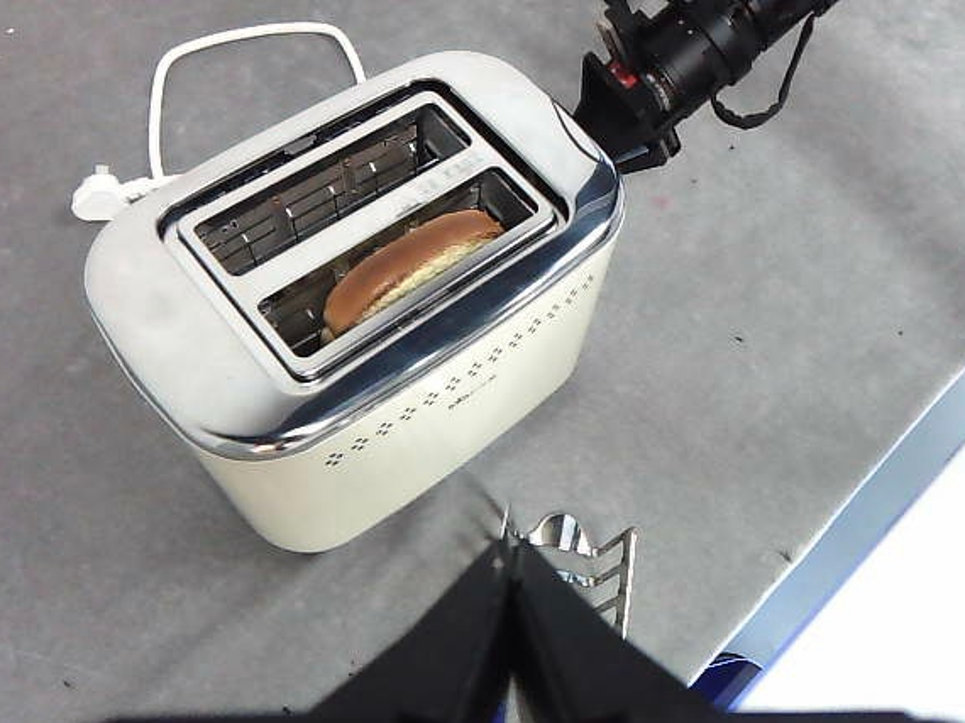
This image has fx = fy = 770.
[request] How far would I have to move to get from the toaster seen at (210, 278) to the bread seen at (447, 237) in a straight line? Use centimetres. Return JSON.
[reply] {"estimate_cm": 10.8}
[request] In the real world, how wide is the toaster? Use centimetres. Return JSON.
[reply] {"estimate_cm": 24.8}
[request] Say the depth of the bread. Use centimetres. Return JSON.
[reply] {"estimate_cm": 36.5}
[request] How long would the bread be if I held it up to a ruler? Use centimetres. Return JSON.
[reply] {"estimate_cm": 9.5}
